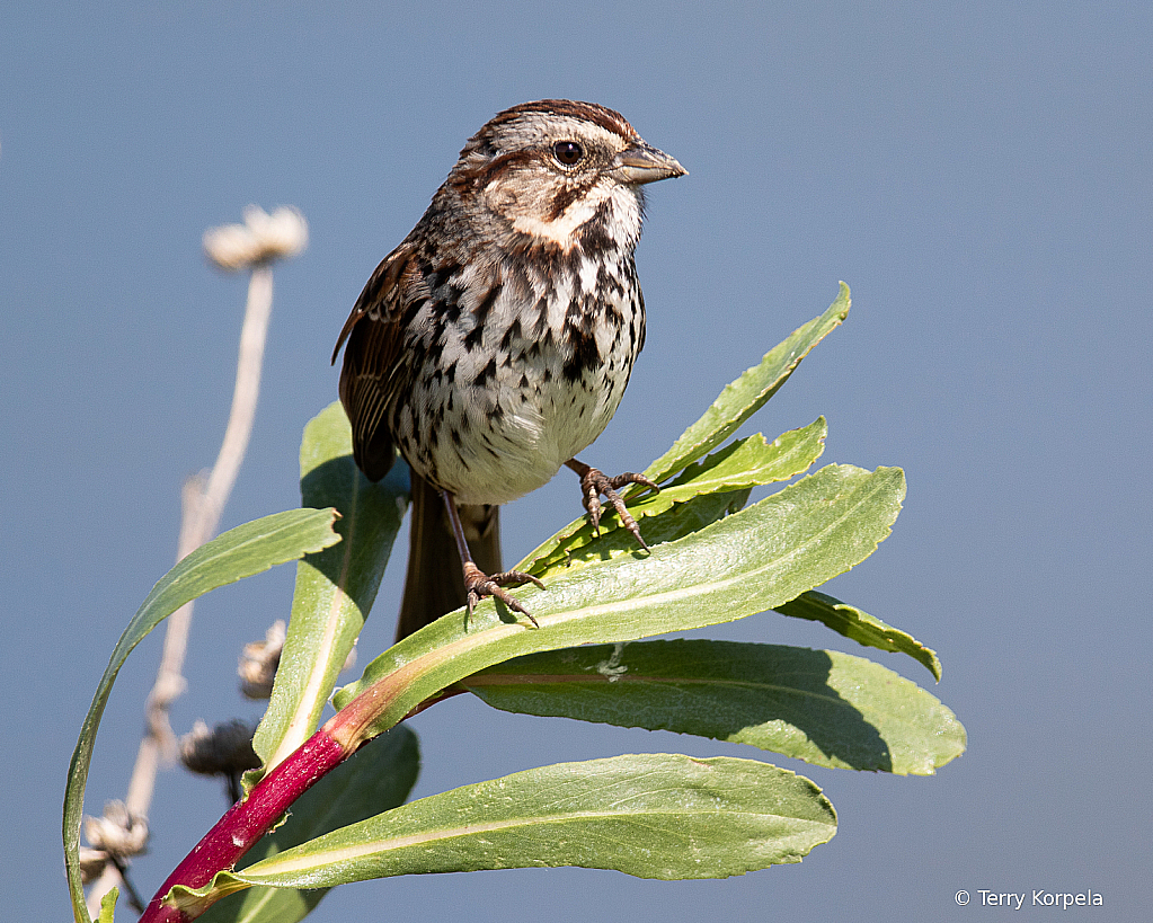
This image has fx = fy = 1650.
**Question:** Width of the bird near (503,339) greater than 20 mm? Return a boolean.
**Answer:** True

